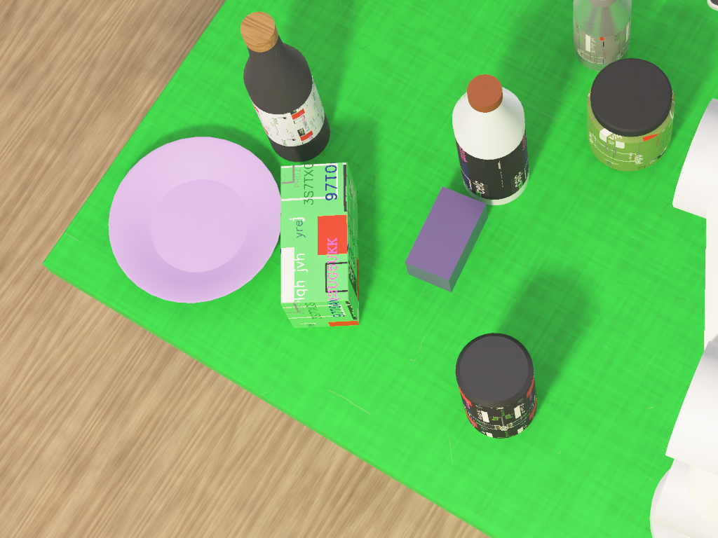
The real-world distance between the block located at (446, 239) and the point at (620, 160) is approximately 0.6 feet.
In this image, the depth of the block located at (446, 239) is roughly 5.3 feet.
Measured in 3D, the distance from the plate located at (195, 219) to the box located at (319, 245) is 0.5 feet.
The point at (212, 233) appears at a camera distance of 5.5 feet.
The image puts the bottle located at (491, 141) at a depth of 5.0 feet.
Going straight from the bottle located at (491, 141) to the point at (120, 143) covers 3.5 feet.
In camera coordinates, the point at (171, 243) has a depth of 5.5 feet.
